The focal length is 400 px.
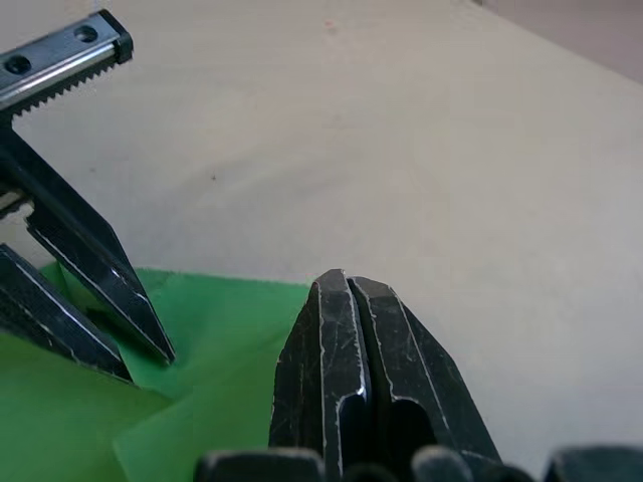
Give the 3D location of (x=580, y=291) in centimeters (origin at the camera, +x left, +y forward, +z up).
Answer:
(-7.9, 12.0, -1.7)

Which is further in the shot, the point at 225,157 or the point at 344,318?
the point at 225,157

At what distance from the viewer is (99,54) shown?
10.3 centimetres

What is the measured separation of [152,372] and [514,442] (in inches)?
3.73

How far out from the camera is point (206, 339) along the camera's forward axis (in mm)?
112

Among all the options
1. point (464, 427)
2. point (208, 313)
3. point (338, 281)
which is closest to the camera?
point (464, 427)

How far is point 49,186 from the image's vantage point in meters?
0.106

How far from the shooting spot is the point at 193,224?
0.137 m

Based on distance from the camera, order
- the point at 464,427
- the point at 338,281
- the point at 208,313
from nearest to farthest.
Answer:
the point at 464,427 → the point at 338,281 → the point at 208,313

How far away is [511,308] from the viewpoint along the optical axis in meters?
0.117

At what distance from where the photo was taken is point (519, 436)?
95 millimetres

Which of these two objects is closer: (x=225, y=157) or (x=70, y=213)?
(x=70, y=213)

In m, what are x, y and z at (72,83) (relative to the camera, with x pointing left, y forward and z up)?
(0.066, 0.103, 0.041)

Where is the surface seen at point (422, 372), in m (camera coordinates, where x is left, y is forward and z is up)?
(-0.016, 0.063, -0.021)

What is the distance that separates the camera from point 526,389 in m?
0.103

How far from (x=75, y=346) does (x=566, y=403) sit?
4.87 inches

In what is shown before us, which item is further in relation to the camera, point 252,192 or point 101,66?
point 252,192

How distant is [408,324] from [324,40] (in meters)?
0.187

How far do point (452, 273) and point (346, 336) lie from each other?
0.070 metres

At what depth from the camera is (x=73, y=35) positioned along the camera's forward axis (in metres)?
0.103

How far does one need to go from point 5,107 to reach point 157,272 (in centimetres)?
5.8

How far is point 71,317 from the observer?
0.313ft

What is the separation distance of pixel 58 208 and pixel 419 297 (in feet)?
0.349
